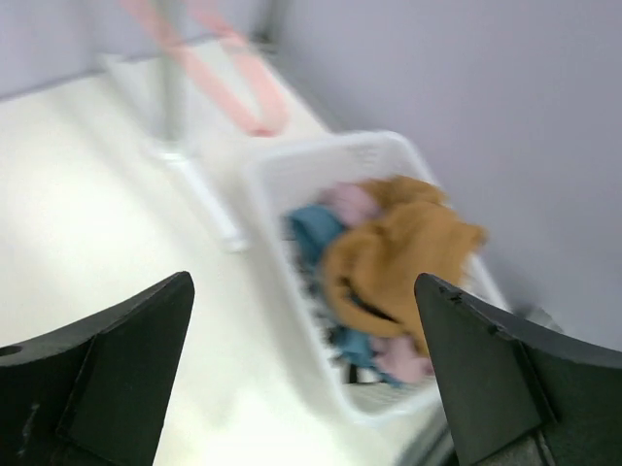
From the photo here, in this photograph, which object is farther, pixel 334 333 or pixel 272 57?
pixel 272 57

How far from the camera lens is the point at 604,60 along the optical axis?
0.42 meters

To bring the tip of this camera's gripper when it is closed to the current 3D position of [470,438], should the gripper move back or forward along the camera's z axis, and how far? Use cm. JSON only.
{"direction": "back", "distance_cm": 4.5}

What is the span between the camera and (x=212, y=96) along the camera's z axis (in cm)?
63.7

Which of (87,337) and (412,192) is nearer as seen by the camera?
(87,337)

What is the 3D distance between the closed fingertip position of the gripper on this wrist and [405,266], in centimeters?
27.8

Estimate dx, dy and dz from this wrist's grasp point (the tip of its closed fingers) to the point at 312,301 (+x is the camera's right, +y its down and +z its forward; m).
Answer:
(0.002, 0.053, 0.275)

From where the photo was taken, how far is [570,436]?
0.07m

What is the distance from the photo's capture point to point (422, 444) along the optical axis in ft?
1.61

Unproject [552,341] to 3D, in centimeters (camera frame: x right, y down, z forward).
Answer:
(5.3, 2.3, 8.3)

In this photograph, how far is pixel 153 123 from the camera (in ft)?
1.87

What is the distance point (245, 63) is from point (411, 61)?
0.988 feet

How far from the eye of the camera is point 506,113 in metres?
0.52

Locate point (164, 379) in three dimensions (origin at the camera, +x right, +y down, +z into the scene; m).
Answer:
(-0.048, 0.046, 0.121)

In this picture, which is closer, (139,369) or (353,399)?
(139,369)

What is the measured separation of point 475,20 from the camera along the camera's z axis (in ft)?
1.61

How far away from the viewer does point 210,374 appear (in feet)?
1.48

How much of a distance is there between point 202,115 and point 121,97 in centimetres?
12.3

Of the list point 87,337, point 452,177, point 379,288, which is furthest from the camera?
point 452,177

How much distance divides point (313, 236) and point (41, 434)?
14.53 inches

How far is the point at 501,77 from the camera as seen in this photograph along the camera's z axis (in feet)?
1.66

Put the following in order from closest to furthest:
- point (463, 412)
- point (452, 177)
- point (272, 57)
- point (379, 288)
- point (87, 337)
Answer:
point (87, 337) < point (463, 412) < point (379, 288) < point (452, 177) < point (272, 57)

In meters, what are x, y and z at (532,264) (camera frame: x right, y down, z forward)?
(0.358, 0.046, 0.613)

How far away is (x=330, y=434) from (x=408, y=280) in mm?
222

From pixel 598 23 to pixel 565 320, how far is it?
442 mm

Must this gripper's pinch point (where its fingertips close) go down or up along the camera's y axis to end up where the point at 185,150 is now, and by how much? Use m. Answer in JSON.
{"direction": "up", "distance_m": 0.141}

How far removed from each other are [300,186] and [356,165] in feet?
0.31
